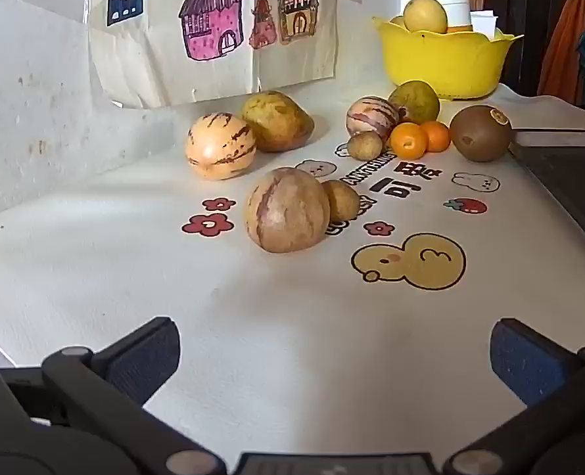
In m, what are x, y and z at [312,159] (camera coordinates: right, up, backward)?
(0.017, 0.067, -0.413)

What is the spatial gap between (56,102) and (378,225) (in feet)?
0.82

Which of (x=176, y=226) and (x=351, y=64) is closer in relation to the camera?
(x=176, y=226)

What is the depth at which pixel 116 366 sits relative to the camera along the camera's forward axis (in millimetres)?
101

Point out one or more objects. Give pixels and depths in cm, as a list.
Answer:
- pale striped fruit (221, 146): 33.9 cm
- kiwi (481, 133): 38.7 cm
- yellow bowl (438, 64): 57.6 cm
- mango (278, 121): 39.5 cm
- large striped melon-like fruit (287, 209): 25.5 cm

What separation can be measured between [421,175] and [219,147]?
0.533ft

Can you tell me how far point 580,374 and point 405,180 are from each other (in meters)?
0.30

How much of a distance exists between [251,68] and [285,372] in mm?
360

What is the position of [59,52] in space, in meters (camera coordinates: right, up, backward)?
(-0.174, 0.131, -0.310)

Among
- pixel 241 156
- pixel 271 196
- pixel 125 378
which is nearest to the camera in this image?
pixel 125 378

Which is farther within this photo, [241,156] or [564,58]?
[564,58]

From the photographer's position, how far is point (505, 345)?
0.11 meters

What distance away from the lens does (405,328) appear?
213 mm

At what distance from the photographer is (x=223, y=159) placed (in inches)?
13.47

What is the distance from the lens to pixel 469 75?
0.58m

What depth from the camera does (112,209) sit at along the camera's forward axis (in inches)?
12.31

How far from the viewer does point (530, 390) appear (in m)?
0.10

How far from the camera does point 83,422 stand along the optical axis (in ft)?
0.25
